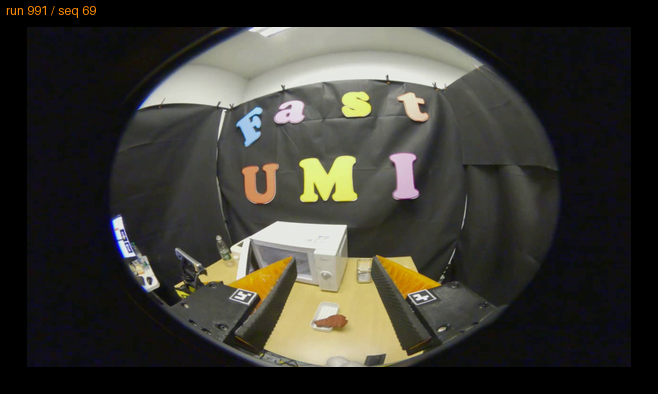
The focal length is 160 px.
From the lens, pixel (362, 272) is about 594 millimeters away.
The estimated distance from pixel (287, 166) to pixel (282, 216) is 367 millimeters.
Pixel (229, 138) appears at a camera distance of 972 millimeters.
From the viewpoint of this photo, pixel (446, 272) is 771 millimeters away.
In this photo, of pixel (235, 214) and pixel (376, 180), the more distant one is pixel (235, 214).
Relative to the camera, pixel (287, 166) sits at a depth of 941 millimeters.
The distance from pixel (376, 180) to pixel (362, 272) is 568 millimeters.
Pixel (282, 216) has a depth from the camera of 956 millimeters.
